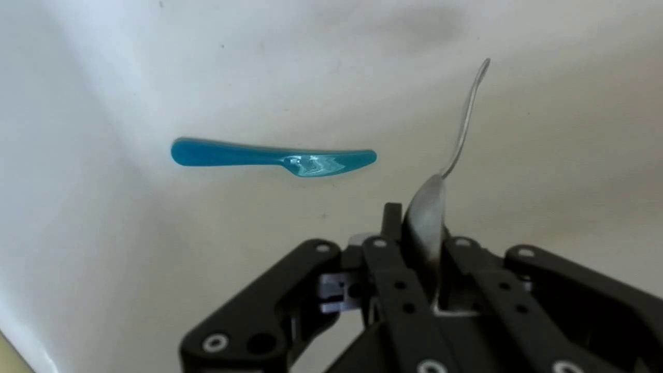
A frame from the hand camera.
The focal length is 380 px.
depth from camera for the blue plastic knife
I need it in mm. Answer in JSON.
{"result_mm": 328}
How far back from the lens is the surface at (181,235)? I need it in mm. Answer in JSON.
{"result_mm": 342}
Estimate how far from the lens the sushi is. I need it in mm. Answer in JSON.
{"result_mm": null}
